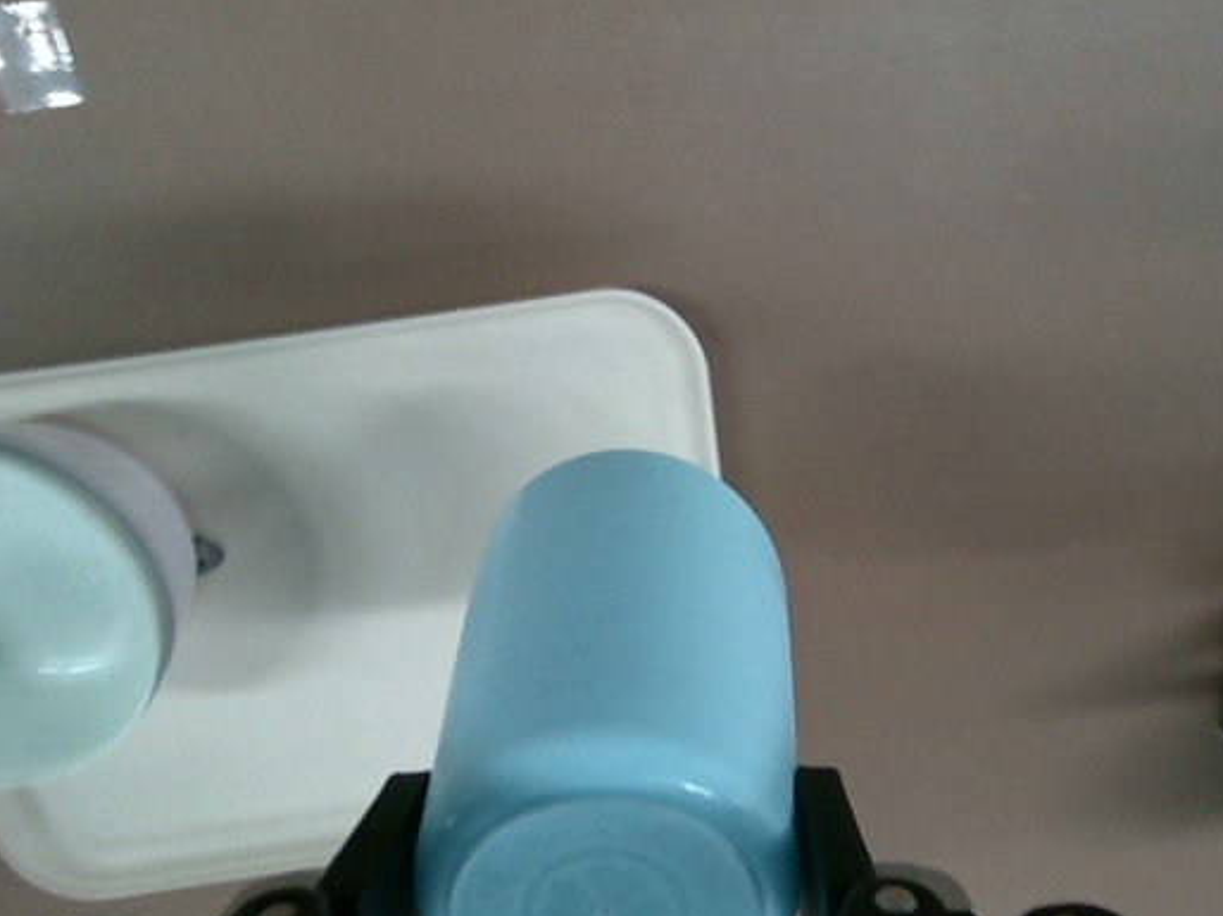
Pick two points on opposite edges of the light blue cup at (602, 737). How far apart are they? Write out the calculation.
Physical span ≈ 5.4 cm
Edges: (441, 737), (793, 737)
Apparent span = 793 − 441 = 352 px
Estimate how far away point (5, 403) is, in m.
0.320
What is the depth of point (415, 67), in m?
0.296
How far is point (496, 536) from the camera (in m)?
0.190
